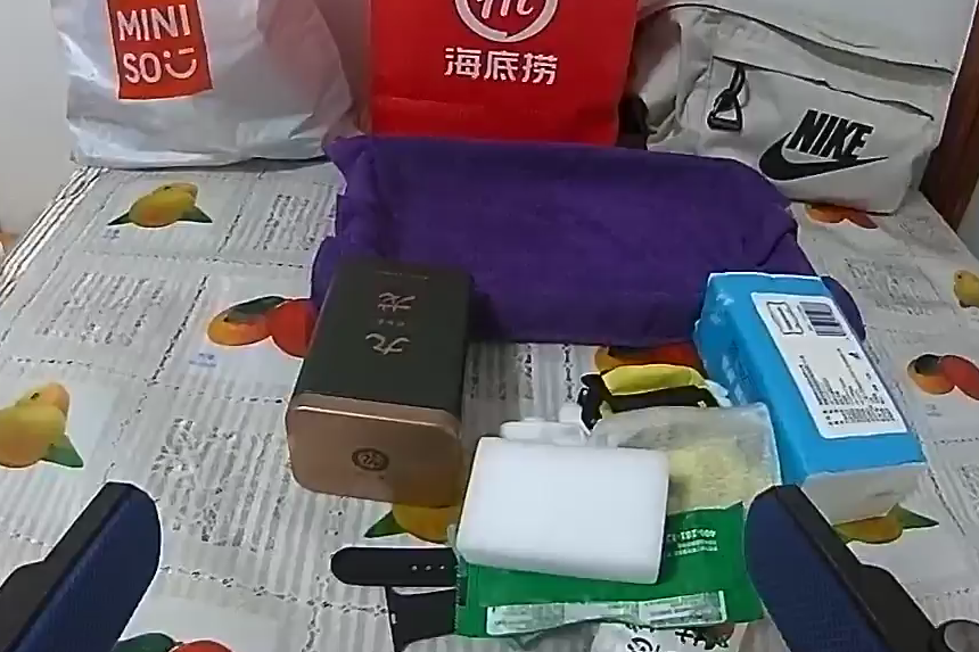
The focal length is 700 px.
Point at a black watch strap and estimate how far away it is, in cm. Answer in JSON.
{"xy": [398, 570], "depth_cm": 30.5}
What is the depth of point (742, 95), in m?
0.582
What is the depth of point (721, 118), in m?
0.591
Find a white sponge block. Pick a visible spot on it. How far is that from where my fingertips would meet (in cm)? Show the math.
Where the fingertips would meet: pixel (452, 472), depth ≈ 13.1 cm
White sponge block: pixel (564, 502), depth ≈ 26.3 cm
Ahead = object depth - fingertip depth = 26.3 - 13.1 = 13.2 cm
Right of the fingertips ≈ 4.3 cm
Down from the fingertips ≈ 4.8 cm
Straight-line distance = √(ahead² + right² + down²) = √(13.2² + 4.3² + 4.8²) = 14.7 cm
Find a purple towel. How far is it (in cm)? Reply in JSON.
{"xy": [558, 240], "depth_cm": 52.6}
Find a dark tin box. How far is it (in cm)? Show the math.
Position in the image: (387, 377)
Edge pixels: (300, 372), (463, 390)
Apparent size = √((463 - 300)² + (390 - 372)²) = 164 px
Real size ≈ 7.7 cm
Depth = focal length · real size / apparent size = 700 · 7.7 / 164 = 32.9 cm
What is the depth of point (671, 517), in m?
0.279
